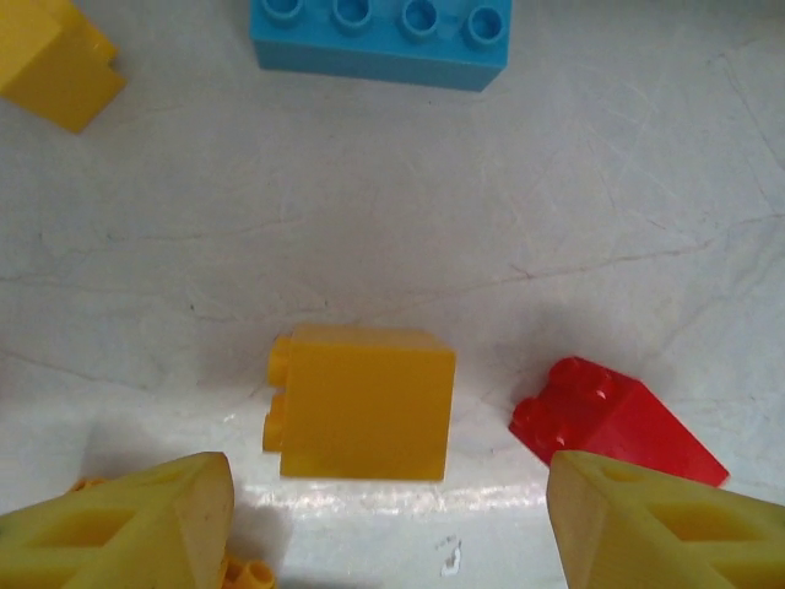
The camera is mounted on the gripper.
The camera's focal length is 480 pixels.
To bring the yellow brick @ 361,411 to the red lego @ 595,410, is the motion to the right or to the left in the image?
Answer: Right.
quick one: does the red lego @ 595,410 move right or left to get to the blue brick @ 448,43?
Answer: Left.
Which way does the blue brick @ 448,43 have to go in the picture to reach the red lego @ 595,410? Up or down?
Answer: Down.
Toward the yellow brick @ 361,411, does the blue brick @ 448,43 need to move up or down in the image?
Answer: Down.
